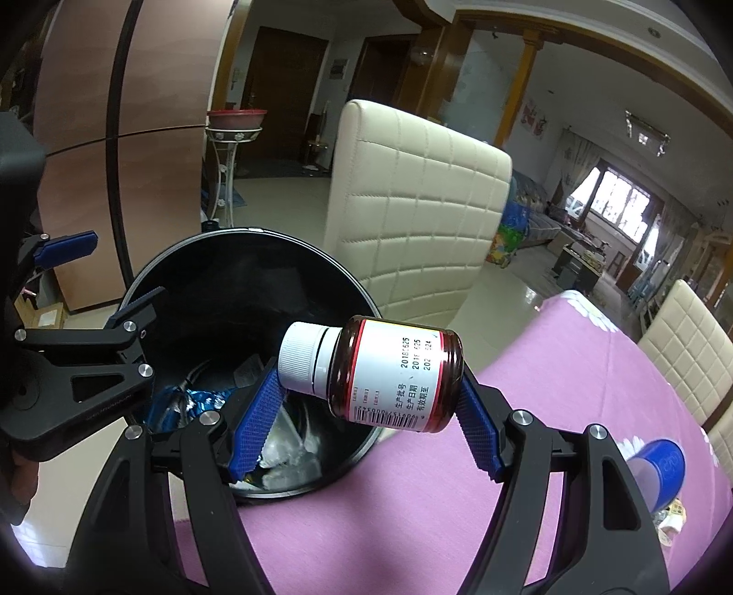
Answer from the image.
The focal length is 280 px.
Prompt: Check whether the distance from the camera to the cream padded chair seen at [412, 206] is below 20 centimetres. (yes/no)
Response: no

Prompt: Which one is farther, camera-wise: the black round trash bin seen at [275, 235] or the brown bottle seen at [394, 375]?
Response: the black round trash bin

Prompt: Compared with the purple-clothed table seen at [428, 511], is point [437, 143] farther from the camera? (yes/no)
Response: yes

Prompt: How far into the scene is point [532, 134], counting from the camera? (in centimetres) No need to be exact. Say it as you would aloud.
Response: three hundred forty-six centimetres

Prompt: Give me the depth of point [319, 329]. (in centimetres) No need to be exact. Say it as you would aloud.
Response: eleven centimetres

Prompt: From the camera, how far is point [316, 378]? (in centimetres) No need to be exact. Say it as you would aloud.
Response: ten centimetres

Prompt: How far off is point [514, 495] from whoever took this picture? (in centimetres) No need to be exact. Say it as you would aloud.
Response: four centimetres

Prompt: Let me know the depth of point [303, 208]. (in centimetres) No need to be exact. Say it as you would aloud.
Response: two hundred fifty-six centimetres

